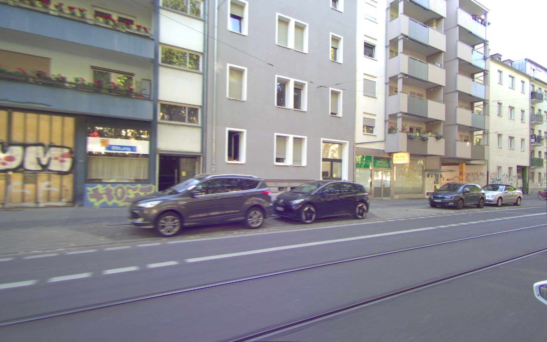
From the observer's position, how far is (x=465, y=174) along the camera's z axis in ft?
103

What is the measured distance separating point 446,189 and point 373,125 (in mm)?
7209

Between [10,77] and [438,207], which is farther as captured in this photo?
[438,207]

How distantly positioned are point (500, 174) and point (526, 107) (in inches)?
426

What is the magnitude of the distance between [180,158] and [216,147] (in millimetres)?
1936

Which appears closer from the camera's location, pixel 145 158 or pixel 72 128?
pixel 72 128

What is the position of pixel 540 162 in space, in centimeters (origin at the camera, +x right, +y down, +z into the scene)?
(3638, -144, 3846)

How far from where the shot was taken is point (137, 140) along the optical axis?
13.0 meters

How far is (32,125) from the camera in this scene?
1119 cm

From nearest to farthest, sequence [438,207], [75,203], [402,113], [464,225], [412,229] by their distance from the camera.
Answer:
1. [412,229]
2. [464,225]
3. [75,203]
4. [438,207]
5. [402,113]

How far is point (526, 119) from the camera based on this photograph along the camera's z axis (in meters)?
35.5

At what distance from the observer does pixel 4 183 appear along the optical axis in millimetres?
10746

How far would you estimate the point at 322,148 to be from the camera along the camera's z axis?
21.6 meters

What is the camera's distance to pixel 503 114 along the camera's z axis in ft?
106

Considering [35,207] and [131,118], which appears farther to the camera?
[131,118]

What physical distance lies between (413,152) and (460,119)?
5586mm

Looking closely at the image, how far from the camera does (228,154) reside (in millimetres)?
16218

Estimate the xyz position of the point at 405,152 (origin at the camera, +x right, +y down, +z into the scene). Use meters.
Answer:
(9.81, -1.48, 21.22)

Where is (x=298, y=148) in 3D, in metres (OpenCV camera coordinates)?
(1.49, -1.53, 17.93)

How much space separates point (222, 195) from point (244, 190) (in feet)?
2.55

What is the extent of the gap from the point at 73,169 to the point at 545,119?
178ft

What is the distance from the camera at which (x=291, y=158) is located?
57.9 ft

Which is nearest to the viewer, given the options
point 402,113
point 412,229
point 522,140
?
point 412,229
